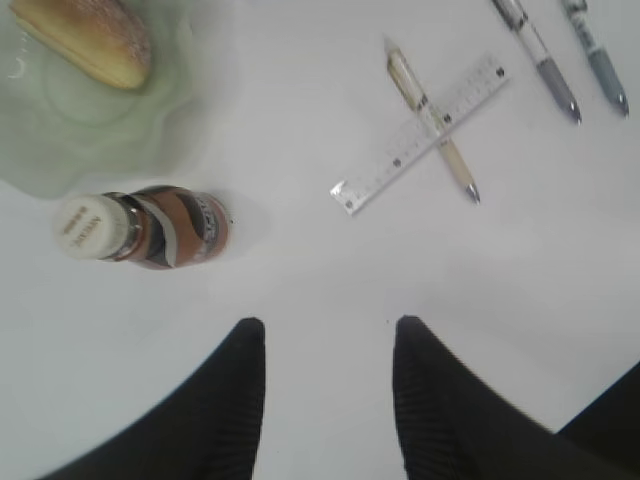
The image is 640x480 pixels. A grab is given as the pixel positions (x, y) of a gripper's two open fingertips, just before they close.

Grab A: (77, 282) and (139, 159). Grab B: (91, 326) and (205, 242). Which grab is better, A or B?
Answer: A

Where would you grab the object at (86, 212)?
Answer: [[130, 281], [132, 173]]

